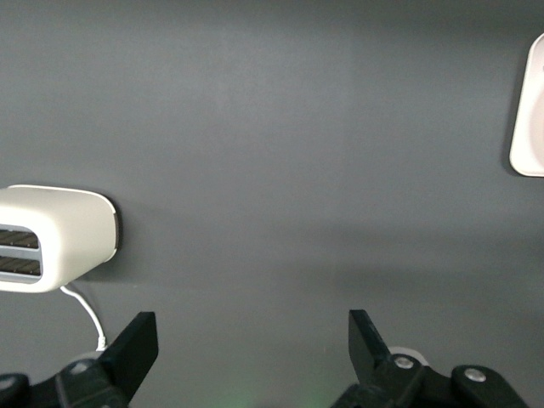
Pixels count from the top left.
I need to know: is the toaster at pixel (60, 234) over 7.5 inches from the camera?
Yep.
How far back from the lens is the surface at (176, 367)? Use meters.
The depth is 0.680 meters.
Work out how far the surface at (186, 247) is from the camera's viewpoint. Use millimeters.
The camera is 621 millimeters from the surface at (186, 247).
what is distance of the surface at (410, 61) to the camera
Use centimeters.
Looks like 51.7 centimeters.
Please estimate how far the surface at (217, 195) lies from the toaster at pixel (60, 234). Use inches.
Just about 9.7 inches.
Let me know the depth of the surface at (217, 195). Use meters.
Looks like 0.593 meters.
